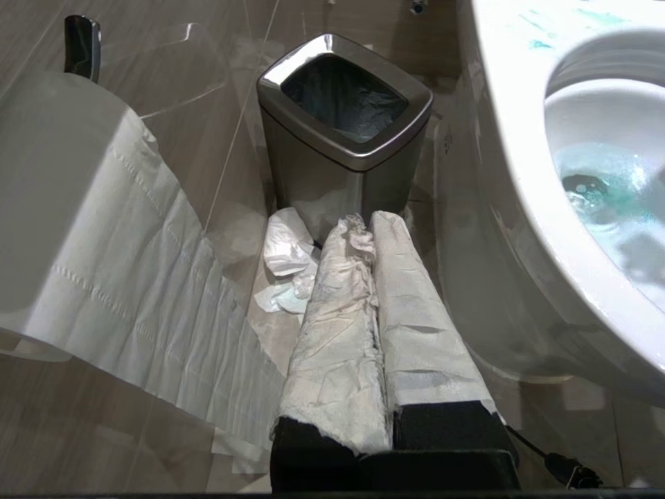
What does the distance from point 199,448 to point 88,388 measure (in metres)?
0.303

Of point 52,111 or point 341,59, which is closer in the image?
point 52,111

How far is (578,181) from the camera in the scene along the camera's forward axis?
25.26 inches

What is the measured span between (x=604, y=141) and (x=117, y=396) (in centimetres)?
64.7

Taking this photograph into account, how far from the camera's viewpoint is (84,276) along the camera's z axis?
0.165 metres

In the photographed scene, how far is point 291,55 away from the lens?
26.24 inches

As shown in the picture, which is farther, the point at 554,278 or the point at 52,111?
the point at 554,278

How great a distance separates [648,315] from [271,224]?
2.059 feet

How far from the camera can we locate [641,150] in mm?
594

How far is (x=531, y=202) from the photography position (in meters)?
0.397

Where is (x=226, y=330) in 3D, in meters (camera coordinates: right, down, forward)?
(-0.083, 0.064, 0.353)

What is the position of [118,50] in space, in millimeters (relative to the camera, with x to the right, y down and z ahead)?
(-157, -146, 329)

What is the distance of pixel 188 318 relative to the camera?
0.270m

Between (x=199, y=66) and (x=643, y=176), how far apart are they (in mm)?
567

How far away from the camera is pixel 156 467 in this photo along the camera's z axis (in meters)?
0.467

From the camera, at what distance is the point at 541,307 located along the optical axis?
0.423 m

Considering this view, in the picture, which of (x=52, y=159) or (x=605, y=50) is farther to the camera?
(x=605, y=50)
